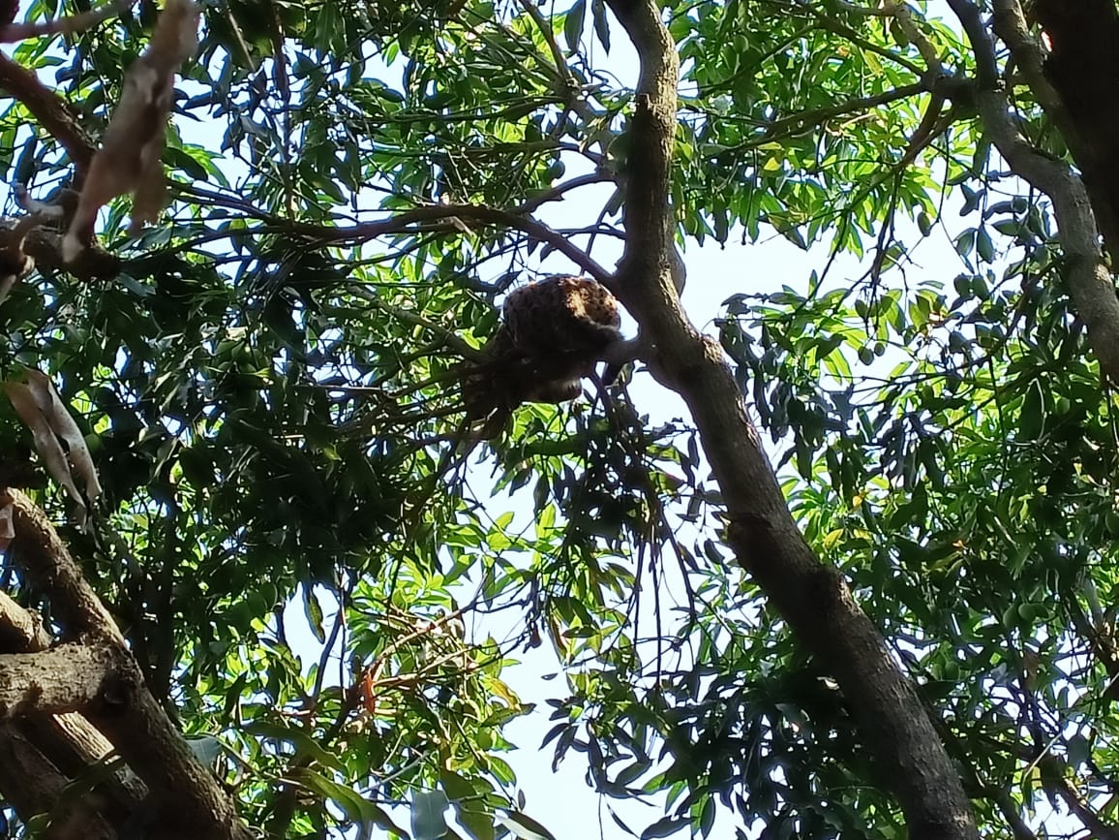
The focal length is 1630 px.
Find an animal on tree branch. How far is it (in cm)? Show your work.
Location: (543, 347)
Edges: (467, 417), (610, 294)
Size in the image = √((610 − 467)² + (417 − 294)²) = 189 px
Real size ≈ 45.0 cm
Depth = focal length × real size ÷ size in the image = 1630 × 45.0 ÷ 189 = 388.1 cm
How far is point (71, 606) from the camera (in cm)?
293.3
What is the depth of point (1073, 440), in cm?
358.5
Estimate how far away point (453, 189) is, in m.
4.15
